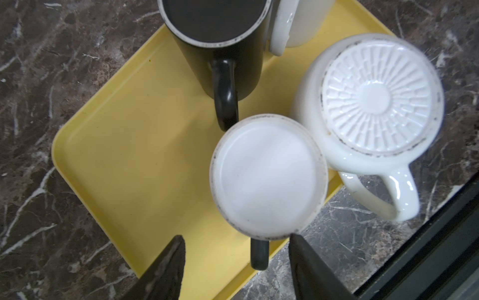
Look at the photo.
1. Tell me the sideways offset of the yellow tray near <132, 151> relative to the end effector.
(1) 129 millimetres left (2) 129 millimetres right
1
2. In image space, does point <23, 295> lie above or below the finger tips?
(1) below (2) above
1
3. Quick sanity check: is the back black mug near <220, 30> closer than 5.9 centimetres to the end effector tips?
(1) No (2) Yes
1
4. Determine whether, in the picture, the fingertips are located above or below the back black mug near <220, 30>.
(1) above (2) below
2
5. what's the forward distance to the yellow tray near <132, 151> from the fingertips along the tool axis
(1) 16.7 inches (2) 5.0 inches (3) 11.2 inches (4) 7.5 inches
2
